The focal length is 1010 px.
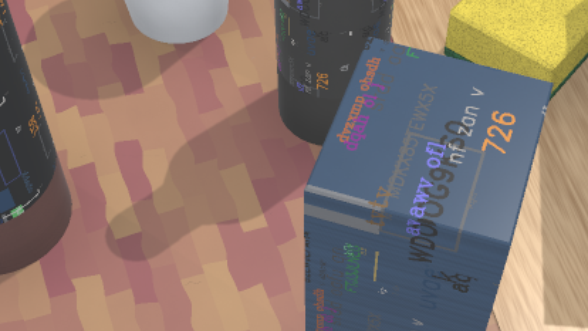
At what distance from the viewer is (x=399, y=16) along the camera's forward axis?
62.2cm

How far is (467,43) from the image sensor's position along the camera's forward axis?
0.580m

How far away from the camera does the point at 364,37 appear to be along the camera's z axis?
50.0 centimetres

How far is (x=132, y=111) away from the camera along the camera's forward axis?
579 millimetres

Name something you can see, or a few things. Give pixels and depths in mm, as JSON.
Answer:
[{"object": "box", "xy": [411, 245], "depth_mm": 314}]

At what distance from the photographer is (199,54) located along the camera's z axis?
606 millimetres

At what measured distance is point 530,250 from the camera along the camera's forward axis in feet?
1.696

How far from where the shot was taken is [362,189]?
1.017ft
